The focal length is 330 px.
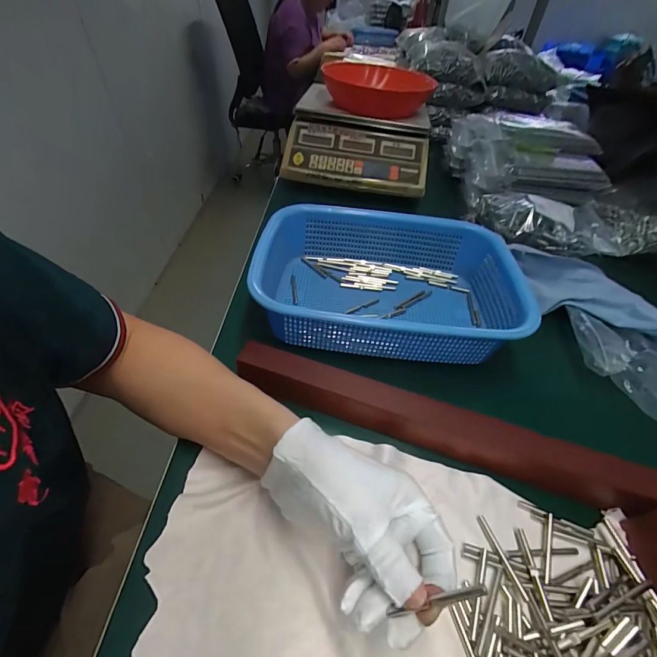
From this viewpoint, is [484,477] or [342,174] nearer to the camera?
[484,477]

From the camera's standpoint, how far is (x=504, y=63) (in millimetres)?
726

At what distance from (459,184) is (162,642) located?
74.4cm

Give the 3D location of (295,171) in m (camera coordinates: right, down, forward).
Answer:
(-0.058, -0.275, 0.582)

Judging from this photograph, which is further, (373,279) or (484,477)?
(373,279)

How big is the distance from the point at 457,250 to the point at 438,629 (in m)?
0.395

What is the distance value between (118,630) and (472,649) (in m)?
0.212

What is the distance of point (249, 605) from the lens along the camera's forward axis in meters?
0.212

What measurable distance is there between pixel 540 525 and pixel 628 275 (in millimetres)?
483

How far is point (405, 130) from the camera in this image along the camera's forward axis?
1.981 feet

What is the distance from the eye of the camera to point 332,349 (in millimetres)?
349

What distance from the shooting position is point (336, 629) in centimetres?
20.7

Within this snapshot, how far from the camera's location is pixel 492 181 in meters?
0.536

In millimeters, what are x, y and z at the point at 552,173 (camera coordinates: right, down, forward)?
(348, -241, 518)

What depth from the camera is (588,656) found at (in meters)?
0.200

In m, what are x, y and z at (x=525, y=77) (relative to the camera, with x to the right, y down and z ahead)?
(0.454, -0.577, 0.768)

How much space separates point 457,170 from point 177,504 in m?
0.706

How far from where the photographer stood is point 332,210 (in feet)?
1.422

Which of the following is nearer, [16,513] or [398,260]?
[16,513]

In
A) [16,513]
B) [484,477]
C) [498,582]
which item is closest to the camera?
[16,513]

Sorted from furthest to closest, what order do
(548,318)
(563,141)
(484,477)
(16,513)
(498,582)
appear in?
1. (563,141)
2. (548,318)
3. (484,477)
4. (498,582)
5. (16,513)

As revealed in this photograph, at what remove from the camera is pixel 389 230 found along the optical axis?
44.4 centimetres

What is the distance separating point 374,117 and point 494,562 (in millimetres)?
642
